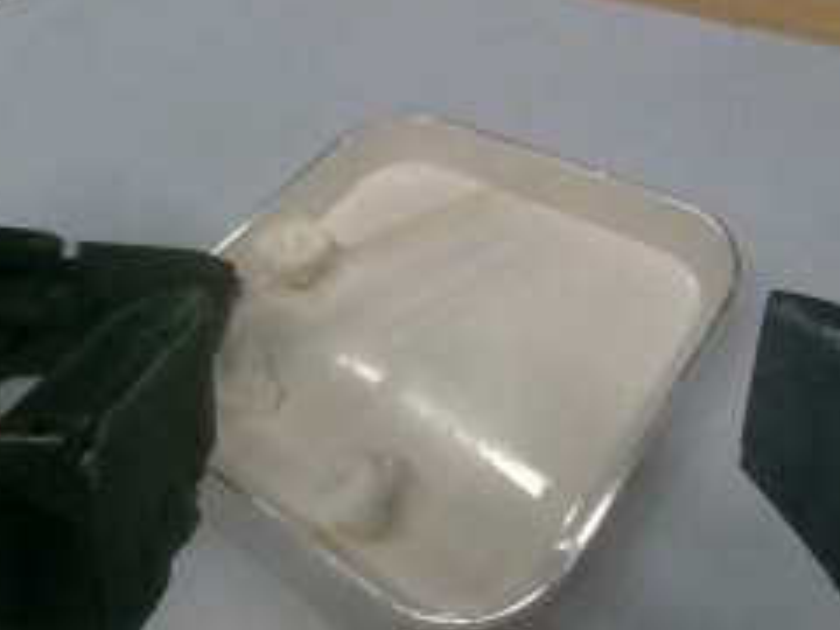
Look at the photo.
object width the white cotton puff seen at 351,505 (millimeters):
17
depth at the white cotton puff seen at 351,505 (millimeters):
204
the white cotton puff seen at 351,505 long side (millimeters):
24
